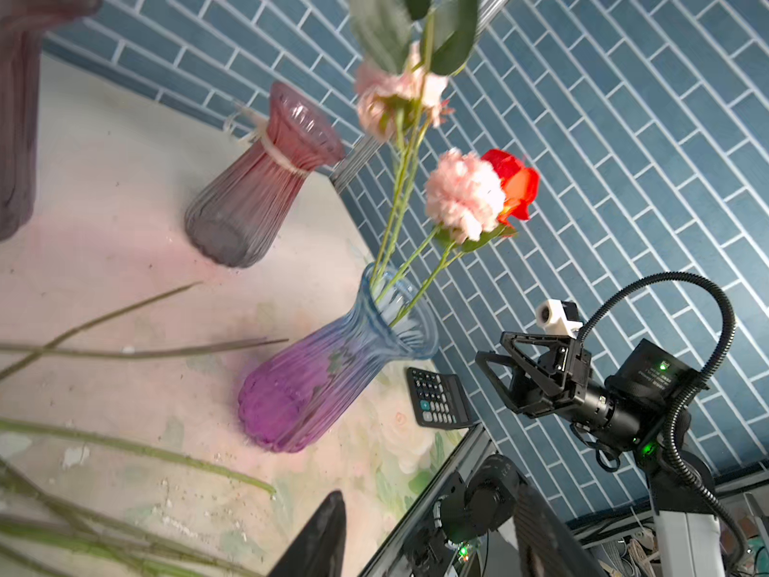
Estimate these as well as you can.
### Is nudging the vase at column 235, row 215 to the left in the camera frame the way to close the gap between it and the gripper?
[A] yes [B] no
B

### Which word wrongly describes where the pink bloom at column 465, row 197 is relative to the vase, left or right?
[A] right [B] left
B

